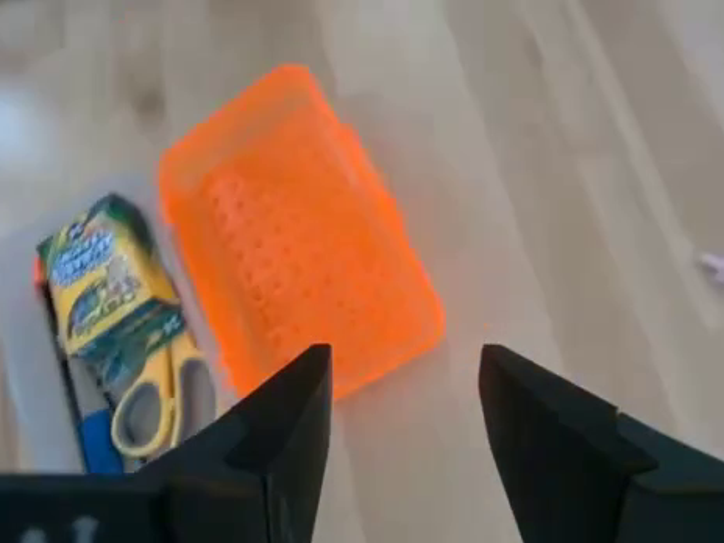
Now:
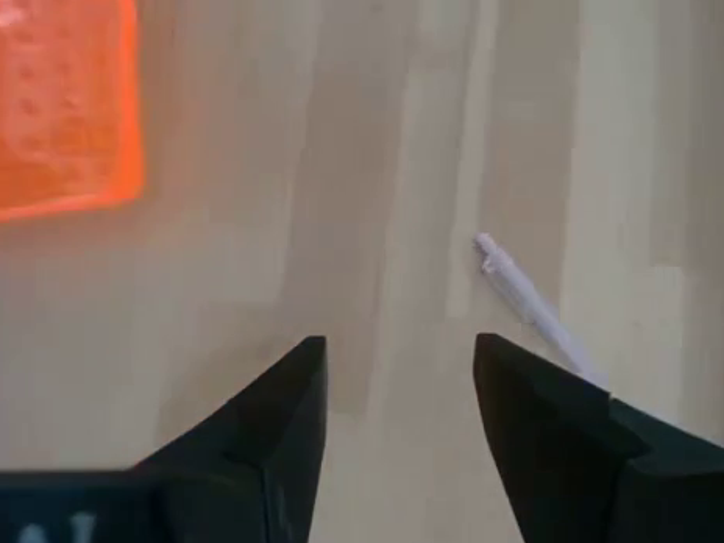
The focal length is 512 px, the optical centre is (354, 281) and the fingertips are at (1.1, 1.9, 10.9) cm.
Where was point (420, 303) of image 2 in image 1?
[681, 329]
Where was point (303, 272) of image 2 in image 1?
[575, 344]
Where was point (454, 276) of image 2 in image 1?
[698, 297]
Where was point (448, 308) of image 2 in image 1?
[705, 322]
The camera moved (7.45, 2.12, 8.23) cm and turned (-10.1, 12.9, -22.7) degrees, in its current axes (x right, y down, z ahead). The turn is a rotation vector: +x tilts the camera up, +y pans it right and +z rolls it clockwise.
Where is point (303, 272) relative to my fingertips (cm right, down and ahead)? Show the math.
Match in image 1: (575, 344)
Lens distortion: small
With the camera's turn undone = (575, 344) rotated by (10.1, -12.9, 22.7) degrees = (428, 307)
Disparity in x = 428 - 303 = 125 px
Pixels from centre = 428 - 354 = 74 px
Depth = (focal length * move right - pixels from centre * move ahead) / disparity = (512 * 7.45 - 74 * 8.23) / 125 = (3814.4 - 609.02) / 125 = 3205.38 / 125 = 25.6 cm
Right of the camera = (x - centre x) * depth / focal length = (303 - 354) * 25.6 / 512 = -2.6 cm
Down from the camera = (y - centre y) * depth / focal length = (272 - 281) * 25.6 / 512 = -0.5 cm
From the fingertips = (right, down, depth) - fingertips = (-2.6, -0.5, 25.6) - (1.1, 1.9, 10.9) = (-3.7, -2.4, 14.7) cm
Between the fingers? no
